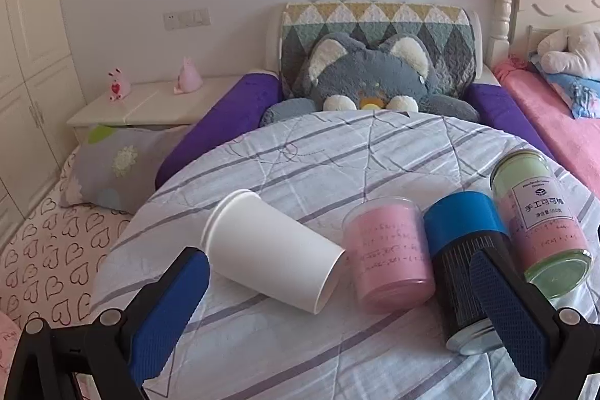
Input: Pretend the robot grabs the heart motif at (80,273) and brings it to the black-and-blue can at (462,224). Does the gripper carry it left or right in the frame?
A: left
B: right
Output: B
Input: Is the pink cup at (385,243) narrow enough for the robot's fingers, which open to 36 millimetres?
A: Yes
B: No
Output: B
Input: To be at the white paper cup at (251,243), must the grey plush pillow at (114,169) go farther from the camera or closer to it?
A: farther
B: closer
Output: B
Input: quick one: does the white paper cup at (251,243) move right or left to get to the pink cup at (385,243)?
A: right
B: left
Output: A
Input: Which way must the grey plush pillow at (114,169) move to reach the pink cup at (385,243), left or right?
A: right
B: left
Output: A
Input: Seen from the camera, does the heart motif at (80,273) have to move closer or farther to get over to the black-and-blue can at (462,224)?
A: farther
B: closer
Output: B
